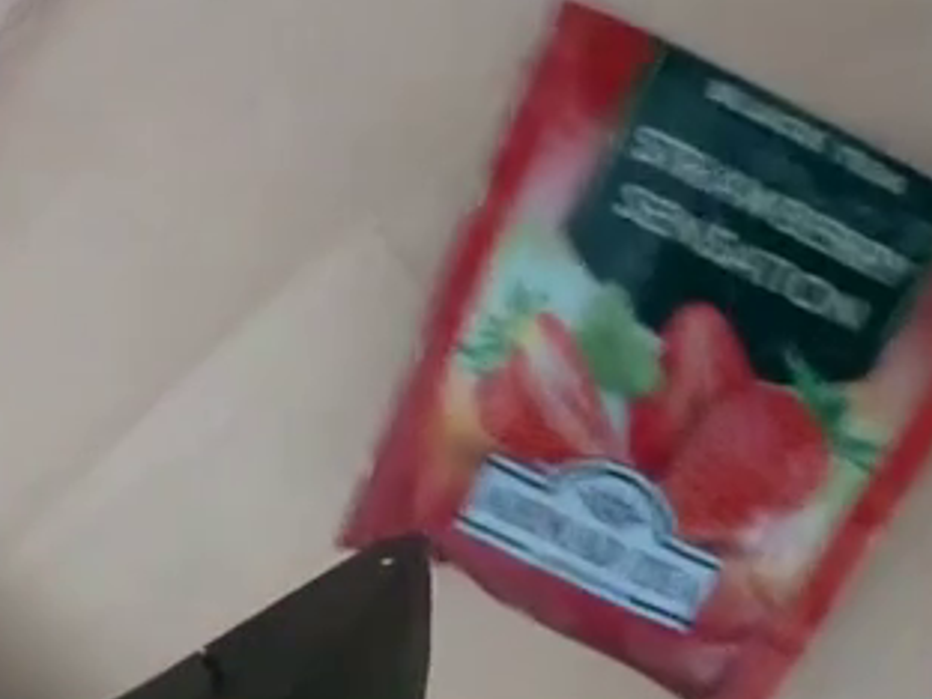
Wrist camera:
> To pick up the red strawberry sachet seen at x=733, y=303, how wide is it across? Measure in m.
It measures about 0.062 metres.
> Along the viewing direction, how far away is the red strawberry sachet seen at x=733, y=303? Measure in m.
Approximately 0.112 metres.
